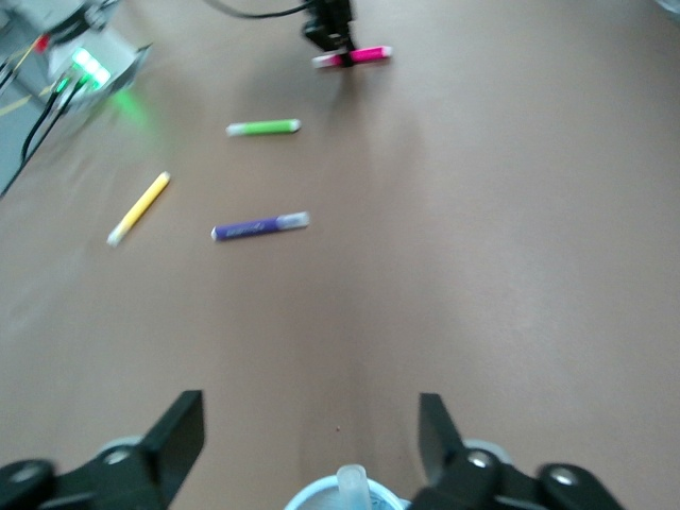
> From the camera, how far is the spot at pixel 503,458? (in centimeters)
~28.2 centimeters
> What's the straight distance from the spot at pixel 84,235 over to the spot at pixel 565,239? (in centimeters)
~67.8 centimeters
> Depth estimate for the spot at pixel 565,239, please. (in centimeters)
~35.4 centimeters
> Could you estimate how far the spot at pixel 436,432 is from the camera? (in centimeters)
~12.1 centimeters
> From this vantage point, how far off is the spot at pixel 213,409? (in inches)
~15.3 inches
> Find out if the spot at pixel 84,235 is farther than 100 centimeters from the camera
no
